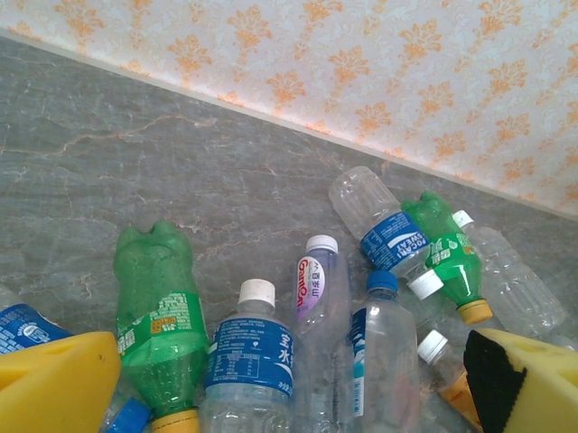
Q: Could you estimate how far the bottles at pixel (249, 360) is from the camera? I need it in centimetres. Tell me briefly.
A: It's 23.9 cm away.
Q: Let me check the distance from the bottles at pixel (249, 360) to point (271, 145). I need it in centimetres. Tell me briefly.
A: I get 31.2 cm.
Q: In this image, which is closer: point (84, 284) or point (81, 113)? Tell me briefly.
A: The closer one is point (84, 284).
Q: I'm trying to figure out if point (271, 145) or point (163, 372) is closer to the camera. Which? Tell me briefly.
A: Point (163, 372) is the nearer one.
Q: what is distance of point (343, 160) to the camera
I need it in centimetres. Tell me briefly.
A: Close to 51.9 cm.
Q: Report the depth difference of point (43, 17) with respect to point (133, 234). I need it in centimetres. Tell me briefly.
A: The gap is 18.0 cm.
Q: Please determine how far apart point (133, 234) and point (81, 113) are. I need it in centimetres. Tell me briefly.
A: Somewhere around 21.6 cm.
